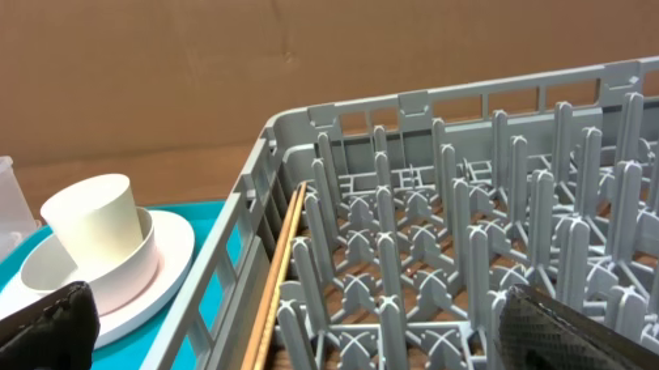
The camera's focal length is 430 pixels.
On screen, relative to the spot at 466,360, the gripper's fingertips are higher.
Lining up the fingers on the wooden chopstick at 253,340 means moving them 30 millimetres left and 161 millimetres down.
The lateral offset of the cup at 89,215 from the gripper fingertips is 175 millimetres left.
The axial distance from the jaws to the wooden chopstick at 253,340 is 131 millimetres.
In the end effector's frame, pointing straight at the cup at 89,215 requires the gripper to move down.
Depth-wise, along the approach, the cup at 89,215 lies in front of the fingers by 226 millimetres.
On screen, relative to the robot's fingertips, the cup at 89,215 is higher.
